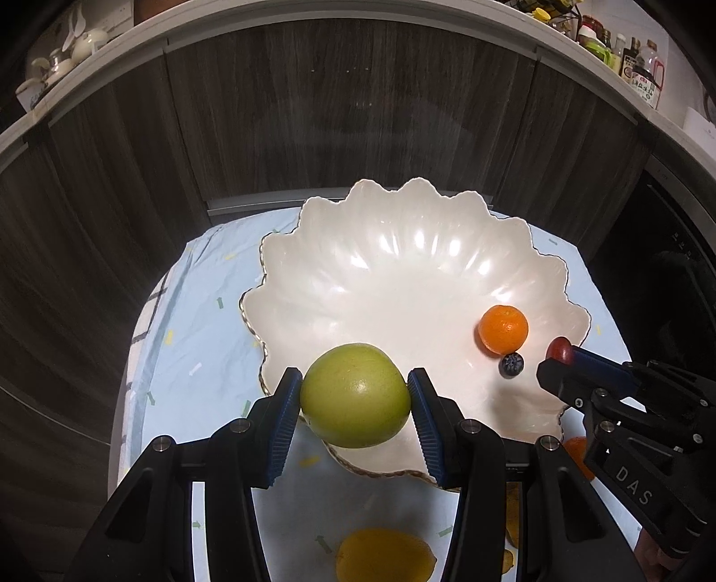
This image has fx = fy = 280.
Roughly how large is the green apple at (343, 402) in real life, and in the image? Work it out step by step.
Physical size ≈ 4.2 cm
Endpoints: (307, 422), (400, 373)
Apparent size = √((400 − 307)² + (422 − 373)²) = 105 px
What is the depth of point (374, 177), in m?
0.455
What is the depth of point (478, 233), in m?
0.271
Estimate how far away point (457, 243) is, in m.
0.279
